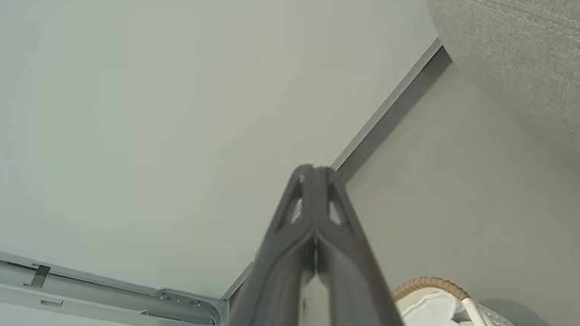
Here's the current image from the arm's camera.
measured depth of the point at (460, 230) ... 0.55 m
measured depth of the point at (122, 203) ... 0.73 m
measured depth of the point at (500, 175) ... 0.53 m
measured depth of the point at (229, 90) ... 0.63 m
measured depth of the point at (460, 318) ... 0.38 m
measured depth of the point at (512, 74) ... 0.25 m
